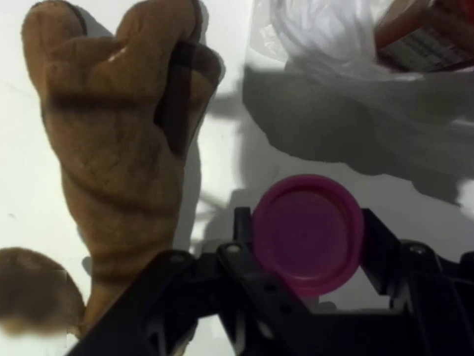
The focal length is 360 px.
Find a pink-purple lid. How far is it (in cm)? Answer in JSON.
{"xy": [307, 237], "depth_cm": 15.5}
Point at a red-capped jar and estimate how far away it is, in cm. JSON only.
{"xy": [433, 39], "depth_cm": 16.4}
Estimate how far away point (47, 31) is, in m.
0.159
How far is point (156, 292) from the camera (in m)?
0.100
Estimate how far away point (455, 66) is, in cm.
17.3
